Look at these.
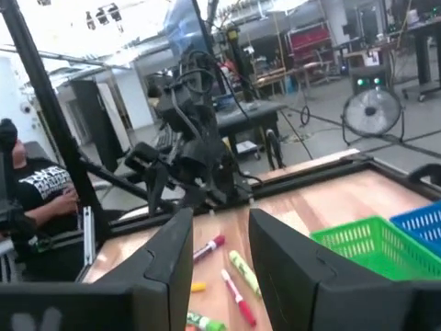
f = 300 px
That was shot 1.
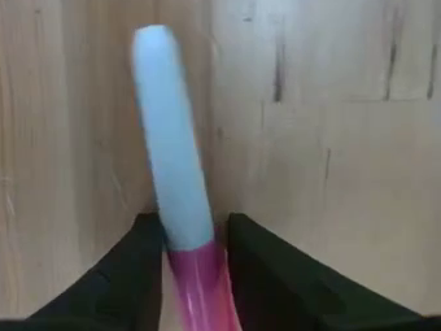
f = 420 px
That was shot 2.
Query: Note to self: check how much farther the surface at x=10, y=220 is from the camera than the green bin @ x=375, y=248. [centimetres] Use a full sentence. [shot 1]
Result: The surface at x=10, y=220 sits deeper in the scene than the green bin @ x=375, y=248, by 28 cm.
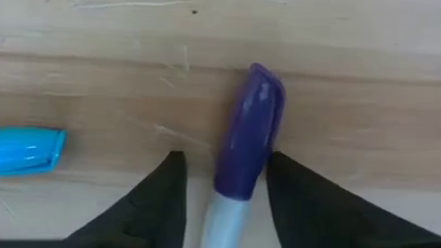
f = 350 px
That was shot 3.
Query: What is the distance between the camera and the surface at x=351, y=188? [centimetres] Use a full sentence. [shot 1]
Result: The depth of the surface at x=351, y=188 is 71 cm.
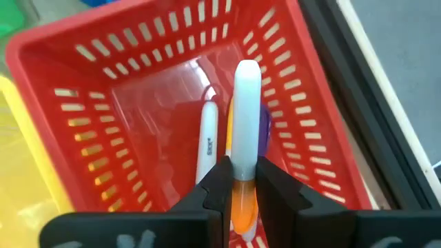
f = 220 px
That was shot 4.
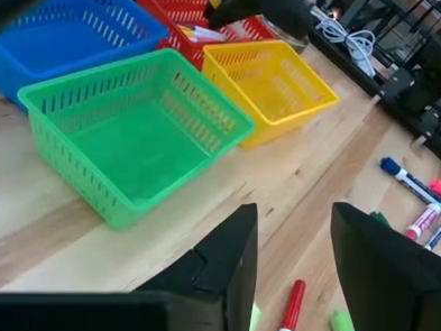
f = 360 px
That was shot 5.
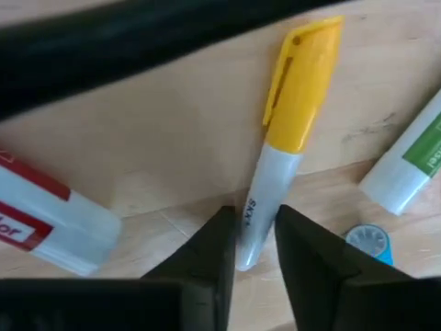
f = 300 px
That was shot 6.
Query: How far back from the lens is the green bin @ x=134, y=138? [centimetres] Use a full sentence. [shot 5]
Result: Seen from the camera, the green bin @ x=134, y=138 lies at a depth of 34 cm.
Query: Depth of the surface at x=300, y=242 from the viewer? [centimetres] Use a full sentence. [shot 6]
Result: The camera depth at the surface at x=300, y=242 is 8 cm.
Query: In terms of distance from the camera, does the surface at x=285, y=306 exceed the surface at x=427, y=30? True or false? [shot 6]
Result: True
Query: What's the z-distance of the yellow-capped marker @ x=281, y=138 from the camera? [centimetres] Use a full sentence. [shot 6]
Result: The camera depth at the yellow-capped marker @ x=281, y=138 is 8 cm.
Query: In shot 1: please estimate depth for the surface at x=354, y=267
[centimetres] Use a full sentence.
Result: The camera is separated from the surface at x=354, y=267 by 7 cm.
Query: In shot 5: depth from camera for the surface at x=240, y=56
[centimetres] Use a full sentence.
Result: The photo places the surface at x=240, y=56 at a depth of 43 cm.
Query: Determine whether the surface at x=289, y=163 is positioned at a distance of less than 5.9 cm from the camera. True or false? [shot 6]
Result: False
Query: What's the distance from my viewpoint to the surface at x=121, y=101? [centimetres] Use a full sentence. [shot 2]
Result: From the lens, the surface at x=121, y=101 is about 8 cm away.
